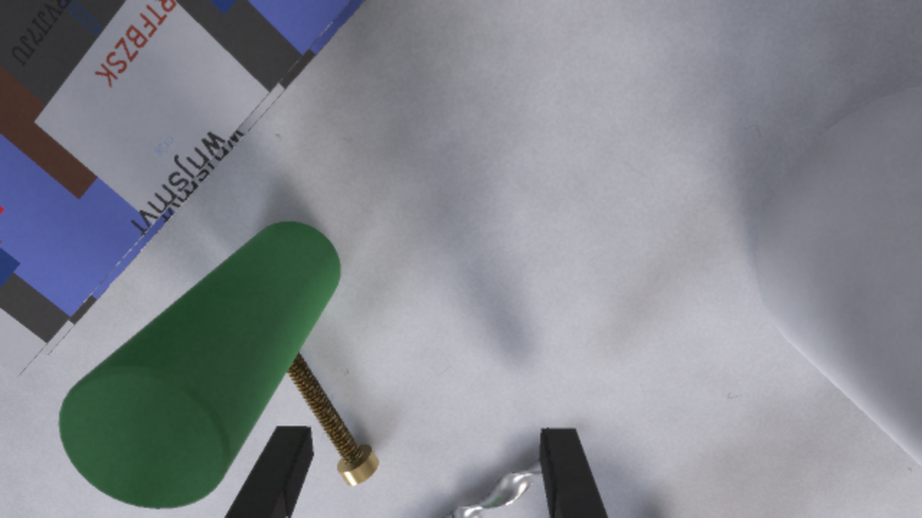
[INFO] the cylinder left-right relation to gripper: Left
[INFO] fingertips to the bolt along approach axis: 0.9 centimetres
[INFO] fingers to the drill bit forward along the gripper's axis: 1.0 centimetres
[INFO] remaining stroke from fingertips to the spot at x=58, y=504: 1.8 centimetres
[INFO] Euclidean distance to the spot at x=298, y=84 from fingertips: 9.7 centimetres
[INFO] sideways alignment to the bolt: Left 2.2 centimetres
